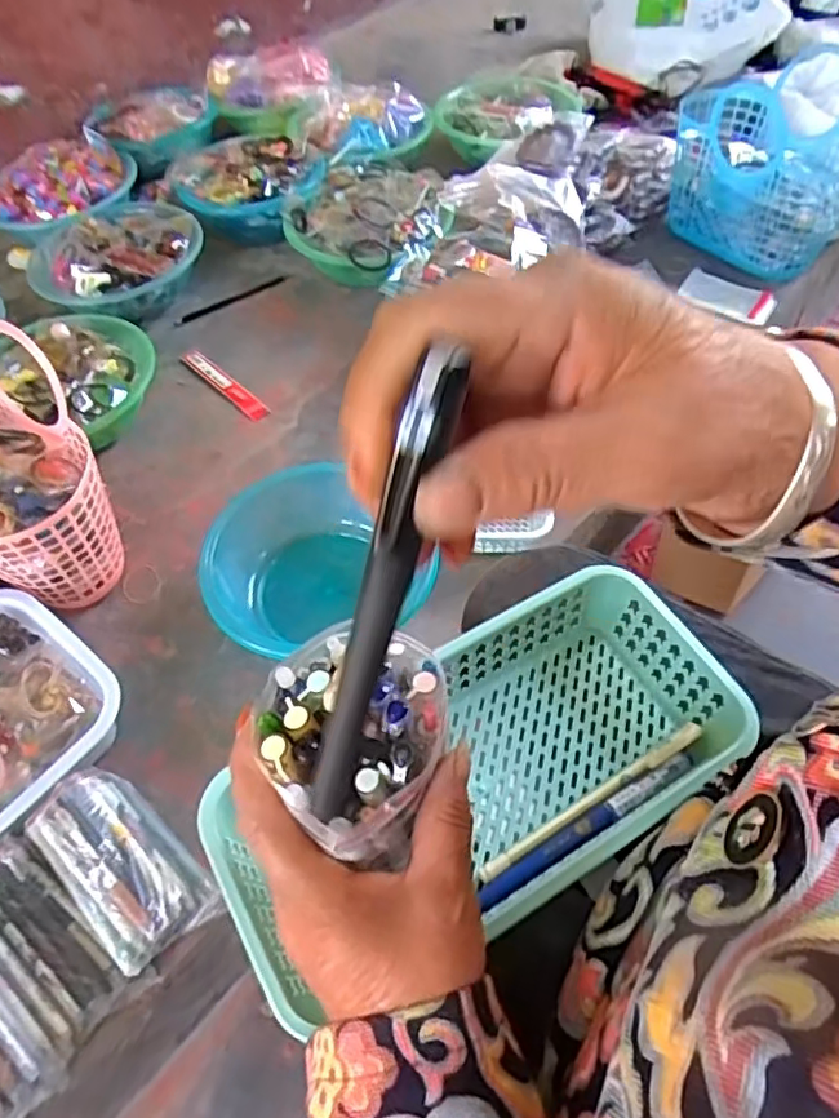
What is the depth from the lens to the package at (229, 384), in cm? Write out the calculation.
Edges: (186, 353), (264, 417)
Physical size across the view ~ 13.3 cm
Apparent size = sqrt((264 - 186)**2 + (417 - 353)**2) = 101 px
Focal length ~ 740 px
Distance from the camera = focal length * physical size / apparent size = 740 * 13.3 / 101 = 97.4 cm
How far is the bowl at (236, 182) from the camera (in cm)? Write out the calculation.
Edges: (165, 176), (322, 176)
Physical size across the view ~ 24.3 cm
Apparent size = 322 - 165 = 157 px
Distance from the camera = focal length * physical size / apparent size = 740 * 24.3 / 157 = 114.5 cm
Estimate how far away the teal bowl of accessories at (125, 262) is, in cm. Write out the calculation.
Edges: (28, 262), (196, 262)
Physical size across the view ~ 24.4 cm
Apparent size = 196 - 28 = 168 px
Distance from the camera = focal length * physical size / apparent size = 740 * 24.4 / 168 = 107.5 cm
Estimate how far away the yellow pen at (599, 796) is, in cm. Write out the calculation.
Edges: (478, 881), (700, 725)
Physical size across the view ~ 14.1 cm
Apparent size = sqrt((700 - 478)**2 + (881 - 725)**2) = 271 px
Distance from the camera = focal length * physical size / apparent size = 740 * 14.1 / 271 = 38.5 cm
